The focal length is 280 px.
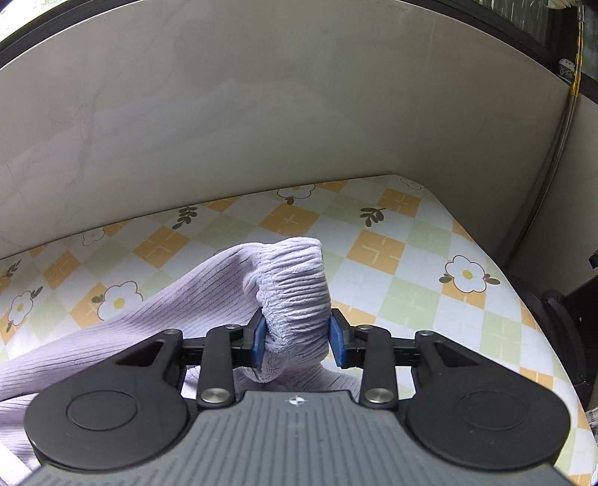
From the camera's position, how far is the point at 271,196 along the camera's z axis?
36.0 cm

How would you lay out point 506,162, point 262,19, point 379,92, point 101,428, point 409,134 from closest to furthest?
1. point 101,428
2. point 262,19
3. point 379,92
4. point 409,134
5. point 506,162

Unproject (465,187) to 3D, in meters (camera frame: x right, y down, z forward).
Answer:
(0.346, -0.120, 0.484)

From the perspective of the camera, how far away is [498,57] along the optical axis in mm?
289

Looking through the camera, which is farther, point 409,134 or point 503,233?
point 503,233

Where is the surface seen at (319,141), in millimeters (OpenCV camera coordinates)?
(31, -133, 339)

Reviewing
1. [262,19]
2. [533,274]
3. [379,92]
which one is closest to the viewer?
[262,19]

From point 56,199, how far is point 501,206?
0.91 m

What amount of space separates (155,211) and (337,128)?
0.855ft

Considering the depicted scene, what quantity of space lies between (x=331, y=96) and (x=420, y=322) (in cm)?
26.5

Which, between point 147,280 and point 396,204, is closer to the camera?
point 147,280

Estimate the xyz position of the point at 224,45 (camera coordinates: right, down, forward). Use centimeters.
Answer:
(-7.2, -20.3, 22.4)

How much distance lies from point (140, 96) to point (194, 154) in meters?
0.10

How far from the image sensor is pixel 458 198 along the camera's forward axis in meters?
0.50

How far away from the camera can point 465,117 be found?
364mm

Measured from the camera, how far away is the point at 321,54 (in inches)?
10.14

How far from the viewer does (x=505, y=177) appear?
19.94 inches

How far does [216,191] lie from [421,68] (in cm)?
32.1

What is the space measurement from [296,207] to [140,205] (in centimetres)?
20.4

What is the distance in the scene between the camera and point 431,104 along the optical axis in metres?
0.34

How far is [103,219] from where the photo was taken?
31.5 cm

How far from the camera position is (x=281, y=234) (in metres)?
0.31

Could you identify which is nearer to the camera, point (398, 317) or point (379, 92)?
point (398, 317)
